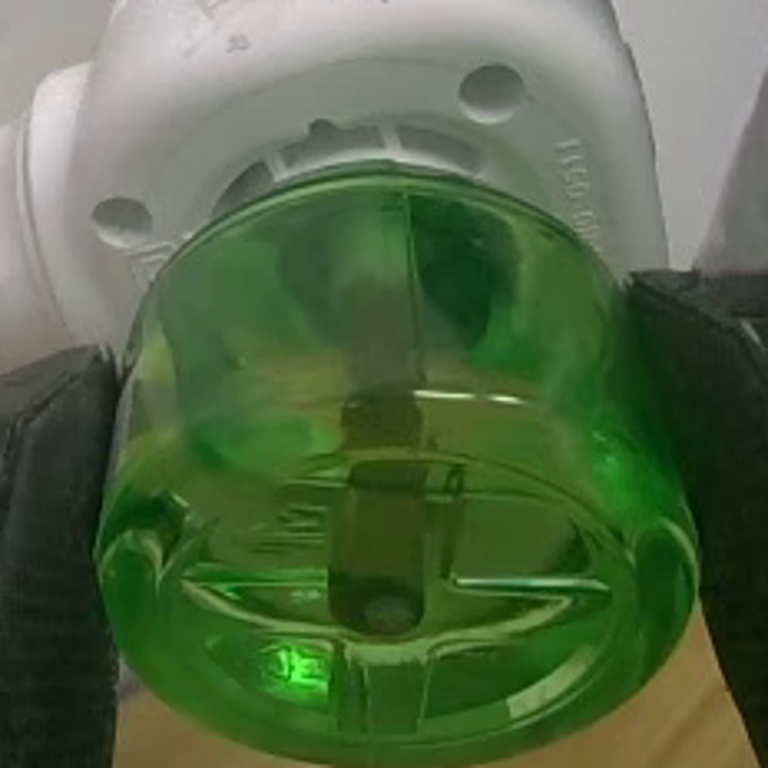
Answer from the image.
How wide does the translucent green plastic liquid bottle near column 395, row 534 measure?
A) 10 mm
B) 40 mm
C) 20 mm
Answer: B) 40 mm
